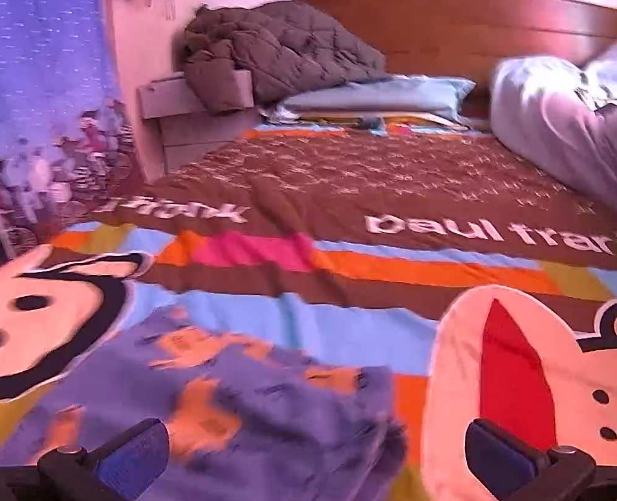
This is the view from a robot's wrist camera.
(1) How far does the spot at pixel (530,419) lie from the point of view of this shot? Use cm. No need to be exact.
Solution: 27 centimeters.
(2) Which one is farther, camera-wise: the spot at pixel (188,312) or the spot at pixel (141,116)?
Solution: The spot at pixel (141,116).
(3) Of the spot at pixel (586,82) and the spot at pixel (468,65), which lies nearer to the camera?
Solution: The spot at pixel (586,82).
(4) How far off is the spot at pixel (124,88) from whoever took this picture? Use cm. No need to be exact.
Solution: 144 centimeters.
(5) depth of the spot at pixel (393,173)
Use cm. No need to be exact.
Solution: 87 centimeters.
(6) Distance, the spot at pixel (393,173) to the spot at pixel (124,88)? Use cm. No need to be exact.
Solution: 106 centimeters.
